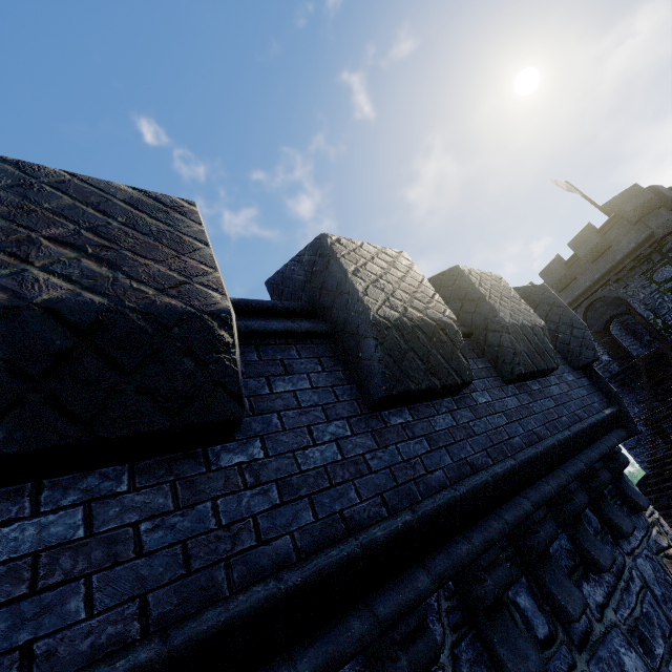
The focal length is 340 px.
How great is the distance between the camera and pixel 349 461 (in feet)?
8.04

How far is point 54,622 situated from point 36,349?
3.58ft

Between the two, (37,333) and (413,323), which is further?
(413,323)

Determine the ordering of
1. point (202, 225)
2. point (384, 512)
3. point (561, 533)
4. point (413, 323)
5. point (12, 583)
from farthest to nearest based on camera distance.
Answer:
1. point (561, 533)
2. point (413, 323)
3. point (202, 225)
4. point (384, 512)
5. point (12, 583)

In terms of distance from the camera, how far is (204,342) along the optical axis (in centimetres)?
194

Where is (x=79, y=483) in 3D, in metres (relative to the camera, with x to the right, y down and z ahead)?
(-1.23, 0.70, 1.61)

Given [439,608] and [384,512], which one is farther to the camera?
[439,608]

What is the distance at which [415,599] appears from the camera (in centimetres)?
212

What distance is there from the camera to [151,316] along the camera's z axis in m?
1.81

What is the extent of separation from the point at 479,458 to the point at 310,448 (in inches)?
71.3

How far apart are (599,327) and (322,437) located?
84.0ft

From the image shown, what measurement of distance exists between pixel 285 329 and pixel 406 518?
170 cm

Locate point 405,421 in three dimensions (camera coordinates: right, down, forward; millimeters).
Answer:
(628, 770, 3023)

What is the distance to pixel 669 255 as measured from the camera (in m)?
17.8

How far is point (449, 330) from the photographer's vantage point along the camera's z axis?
3.55 m

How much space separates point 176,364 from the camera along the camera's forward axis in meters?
1.81

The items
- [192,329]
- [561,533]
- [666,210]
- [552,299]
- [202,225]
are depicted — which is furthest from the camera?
[666,210]

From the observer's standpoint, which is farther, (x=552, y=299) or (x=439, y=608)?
(x=552, y=299)

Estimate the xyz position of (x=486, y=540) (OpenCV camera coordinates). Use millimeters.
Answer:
(1214, 1645, 2707)

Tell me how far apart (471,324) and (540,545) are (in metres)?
2.68

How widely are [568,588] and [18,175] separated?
535cm

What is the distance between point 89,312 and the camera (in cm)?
164

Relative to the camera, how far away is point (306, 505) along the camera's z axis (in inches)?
82.0
